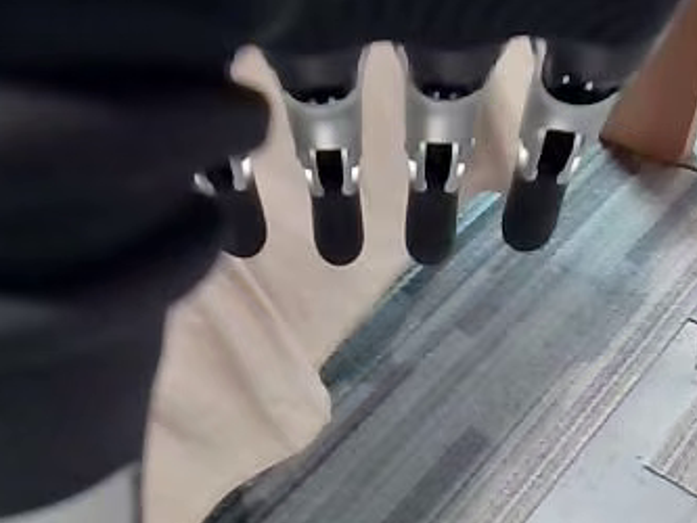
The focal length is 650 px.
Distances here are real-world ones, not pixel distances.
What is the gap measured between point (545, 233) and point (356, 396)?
0.633 metres

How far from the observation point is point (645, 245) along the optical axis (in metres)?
0.851

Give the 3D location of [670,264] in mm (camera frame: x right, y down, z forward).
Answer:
(411, 2, 814)

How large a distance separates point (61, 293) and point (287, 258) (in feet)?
1.296

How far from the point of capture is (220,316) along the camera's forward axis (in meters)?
0.404

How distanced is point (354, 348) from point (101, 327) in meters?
0.790

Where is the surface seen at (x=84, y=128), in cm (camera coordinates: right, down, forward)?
(-2.0, -1.0, 5.8)

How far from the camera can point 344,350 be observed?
847mm

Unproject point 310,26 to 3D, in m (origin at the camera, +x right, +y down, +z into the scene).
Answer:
(-0.003, -0.024, 0.076)

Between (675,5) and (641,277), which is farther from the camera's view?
(641,277)

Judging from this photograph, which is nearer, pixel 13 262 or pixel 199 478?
pixel 13 262

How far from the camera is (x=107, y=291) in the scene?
0.208 feet

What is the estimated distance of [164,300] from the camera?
0.069m

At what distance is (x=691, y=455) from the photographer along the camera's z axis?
61.2 centimetres

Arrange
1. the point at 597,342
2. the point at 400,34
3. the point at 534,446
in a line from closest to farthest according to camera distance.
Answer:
the point at 400,34 → the point at 534,446 → the point at 597,342

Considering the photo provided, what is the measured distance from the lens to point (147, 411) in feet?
0.247

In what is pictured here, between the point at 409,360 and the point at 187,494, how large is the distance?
0.421 meters

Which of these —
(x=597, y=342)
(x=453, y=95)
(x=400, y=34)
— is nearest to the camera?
(x=400, y=34)

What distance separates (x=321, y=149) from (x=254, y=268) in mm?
263

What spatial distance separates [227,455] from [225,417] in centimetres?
3.1

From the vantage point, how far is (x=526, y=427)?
68.7 centimetres

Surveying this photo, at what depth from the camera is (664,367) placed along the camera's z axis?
0.700m

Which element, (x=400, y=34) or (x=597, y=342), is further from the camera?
(x=597, y=342)
